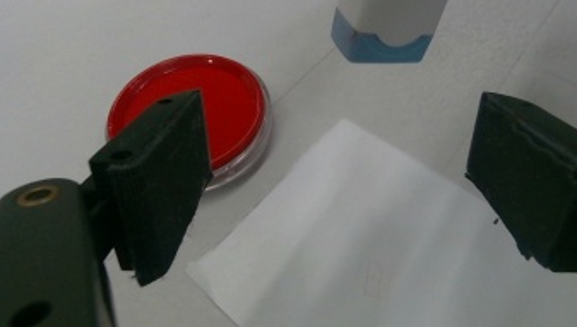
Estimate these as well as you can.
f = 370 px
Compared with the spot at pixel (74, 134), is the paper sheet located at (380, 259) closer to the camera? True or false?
True

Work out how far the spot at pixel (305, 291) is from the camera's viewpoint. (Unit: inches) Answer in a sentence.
In camera coordinates, the spot at pixel (305, 291) has a depth of 5.9 in.

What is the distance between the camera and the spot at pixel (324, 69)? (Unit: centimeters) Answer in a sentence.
The spot at pixel (324, 69) lies at roughly 21.4 cm from the camera.

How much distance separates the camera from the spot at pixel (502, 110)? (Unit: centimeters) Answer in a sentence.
The spot at pixel (502, 110) lies at roughly 7.4 cm from the camera.

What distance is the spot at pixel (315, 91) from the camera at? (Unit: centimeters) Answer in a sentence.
The spot at pixel (315, 91) sits 20.5 cm from the camera.

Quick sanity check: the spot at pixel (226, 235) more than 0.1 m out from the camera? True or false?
True

